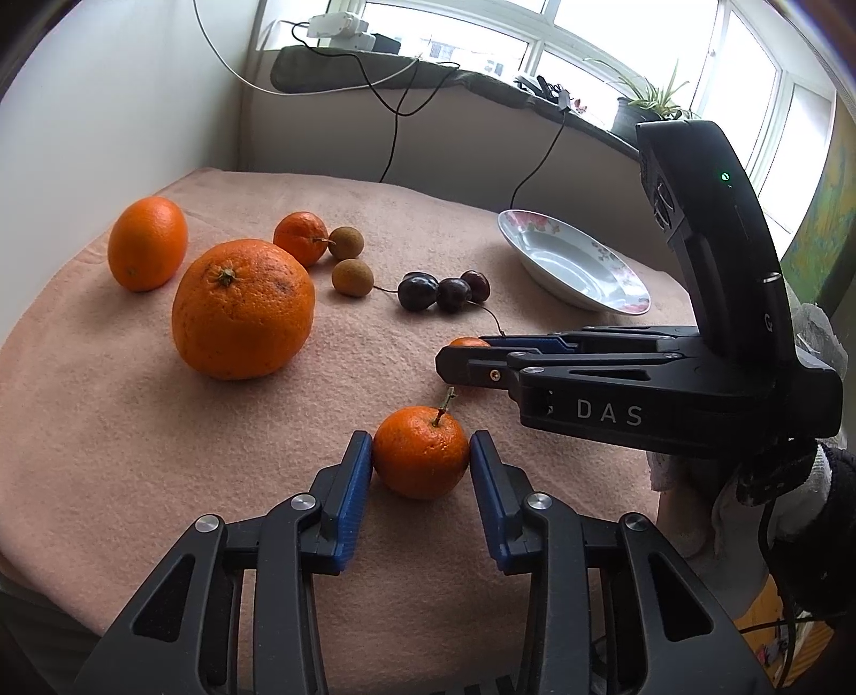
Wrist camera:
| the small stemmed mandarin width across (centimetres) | 3.5 |
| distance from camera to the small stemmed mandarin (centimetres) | 10.7 |
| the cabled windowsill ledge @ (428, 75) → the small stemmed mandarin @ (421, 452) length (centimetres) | 53.0 |
